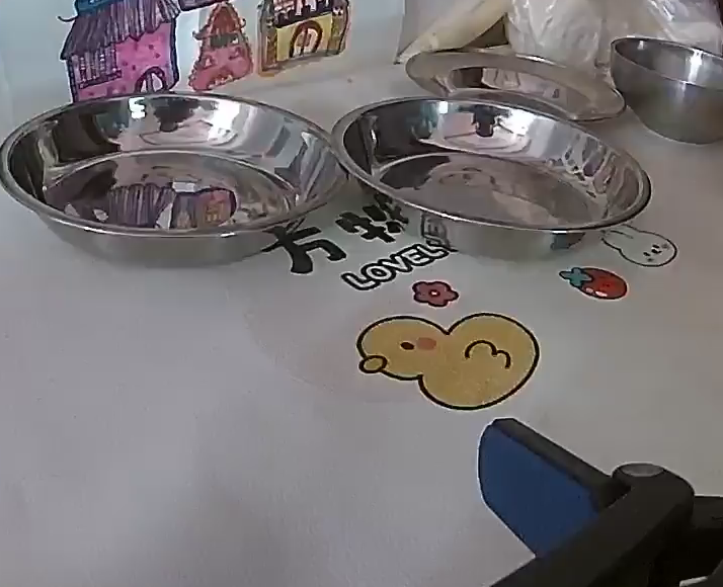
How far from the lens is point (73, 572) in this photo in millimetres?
185

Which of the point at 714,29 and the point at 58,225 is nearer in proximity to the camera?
the point at 58,225

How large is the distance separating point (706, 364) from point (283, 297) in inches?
7.06

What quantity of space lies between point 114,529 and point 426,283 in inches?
6.84

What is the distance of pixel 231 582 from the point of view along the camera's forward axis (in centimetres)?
19.1

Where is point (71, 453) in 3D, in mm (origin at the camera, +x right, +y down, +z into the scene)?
(-89, 51, 221)

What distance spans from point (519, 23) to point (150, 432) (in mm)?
493

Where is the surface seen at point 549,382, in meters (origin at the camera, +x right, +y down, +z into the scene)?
(0.071, 0.033, 0.277)

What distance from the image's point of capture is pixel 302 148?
0.378 meters

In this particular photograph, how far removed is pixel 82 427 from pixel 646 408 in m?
0.199

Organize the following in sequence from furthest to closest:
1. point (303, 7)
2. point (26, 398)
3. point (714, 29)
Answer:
point (714, 29), point (303, 7), point (26, 398)

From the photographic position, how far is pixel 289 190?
35.7 cm

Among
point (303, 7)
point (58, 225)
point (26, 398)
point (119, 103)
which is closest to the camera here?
point (26, 398)

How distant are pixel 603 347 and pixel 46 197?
25.1cm

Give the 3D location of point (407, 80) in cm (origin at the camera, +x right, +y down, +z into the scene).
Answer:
(3.6, -15.4, 53.7)

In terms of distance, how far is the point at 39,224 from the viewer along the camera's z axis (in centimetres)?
33.2

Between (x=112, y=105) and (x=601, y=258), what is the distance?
0.883ft

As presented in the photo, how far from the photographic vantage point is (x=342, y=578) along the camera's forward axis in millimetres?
197

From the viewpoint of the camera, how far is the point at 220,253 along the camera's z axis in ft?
1.027

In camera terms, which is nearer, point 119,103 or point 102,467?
point 102,467

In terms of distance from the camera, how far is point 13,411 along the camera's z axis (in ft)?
0.765

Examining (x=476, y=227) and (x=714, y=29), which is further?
(x=714, y=29)

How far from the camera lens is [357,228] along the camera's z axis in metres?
0.363
